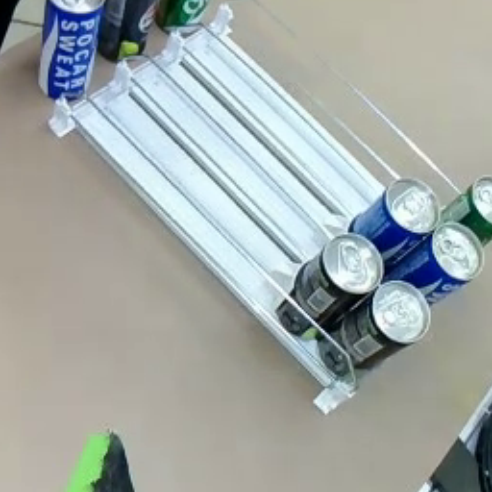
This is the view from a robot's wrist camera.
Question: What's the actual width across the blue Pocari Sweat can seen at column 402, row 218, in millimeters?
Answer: Around 47 millimeters, I'd say.

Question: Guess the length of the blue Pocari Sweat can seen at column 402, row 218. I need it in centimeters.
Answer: I'd put the blue Pocari Sweat can seen at column 402, row 218 at 6.7 centimeters.

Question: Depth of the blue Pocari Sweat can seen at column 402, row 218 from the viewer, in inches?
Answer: 21.9 inches, roughly.

